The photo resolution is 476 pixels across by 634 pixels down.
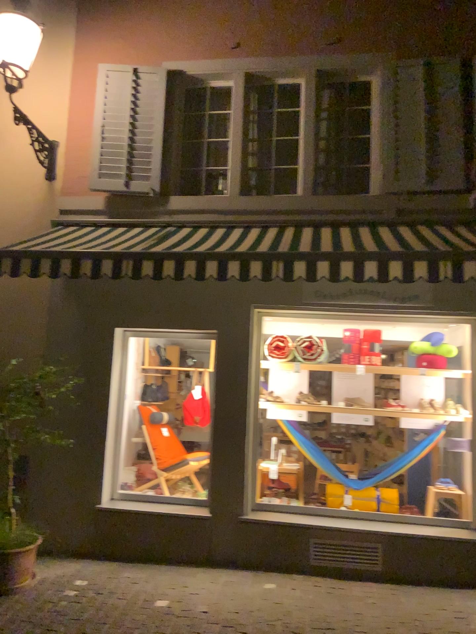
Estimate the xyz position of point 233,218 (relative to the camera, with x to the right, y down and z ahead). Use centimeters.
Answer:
(-4, -85, 486)

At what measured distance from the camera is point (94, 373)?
4980 millimetres

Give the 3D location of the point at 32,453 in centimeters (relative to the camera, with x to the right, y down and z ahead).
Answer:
(-180, 126, 462)

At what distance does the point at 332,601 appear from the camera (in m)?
4.03

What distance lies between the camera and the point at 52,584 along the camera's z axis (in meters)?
4.25

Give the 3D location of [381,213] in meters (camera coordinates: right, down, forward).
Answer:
(1.31, -0.88, 4.76)

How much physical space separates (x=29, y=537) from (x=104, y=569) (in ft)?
2.36

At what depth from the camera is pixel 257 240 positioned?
4285 millimetres

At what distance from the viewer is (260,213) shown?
4984 mm

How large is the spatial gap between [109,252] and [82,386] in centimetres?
146

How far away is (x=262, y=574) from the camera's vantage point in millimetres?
4727

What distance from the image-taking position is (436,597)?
4.30 metres

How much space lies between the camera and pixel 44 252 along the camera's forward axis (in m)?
4.24

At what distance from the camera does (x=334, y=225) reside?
4.49 m

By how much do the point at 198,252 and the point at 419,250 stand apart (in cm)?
167
